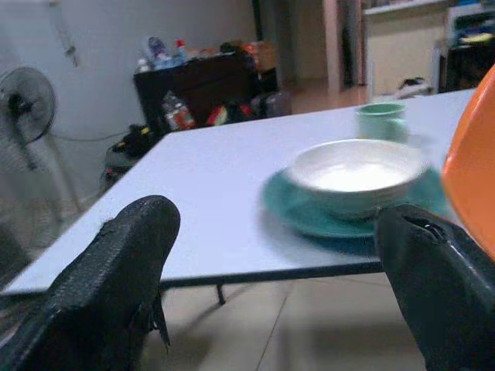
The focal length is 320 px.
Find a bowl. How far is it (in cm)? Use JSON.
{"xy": [354, 177], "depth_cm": 41.2}
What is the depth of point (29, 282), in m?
0.394
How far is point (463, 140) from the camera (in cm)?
20.2
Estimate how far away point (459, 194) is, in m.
0.203
